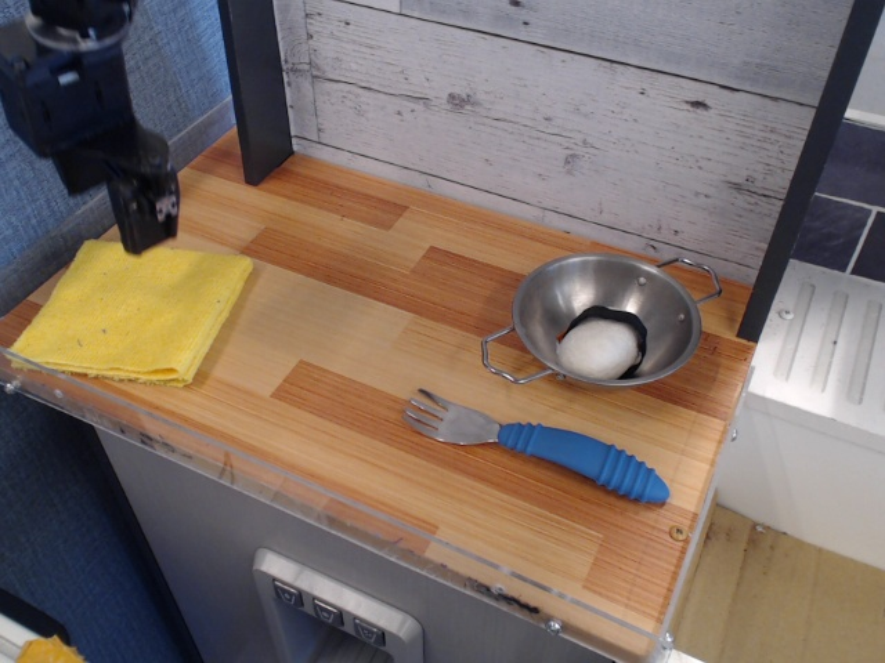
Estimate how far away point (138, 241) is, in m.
0.400
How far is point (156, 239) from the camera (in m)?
0.418
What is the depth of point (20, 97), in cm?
33.8
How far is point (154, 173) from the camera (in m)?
0.362
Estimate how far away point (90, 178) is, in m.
0.438
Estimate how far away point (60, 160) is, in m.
0.417
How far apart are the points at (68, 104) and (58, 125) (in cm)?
1.0
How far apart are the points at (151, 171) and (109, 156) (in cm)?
2.0
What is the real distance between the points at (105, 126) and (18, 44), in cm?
4.9
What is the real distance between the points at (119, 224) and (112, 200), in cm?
1.4
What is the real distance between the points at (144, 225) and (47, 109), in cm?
7.4
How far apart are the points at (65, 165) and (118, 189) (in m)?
0.068
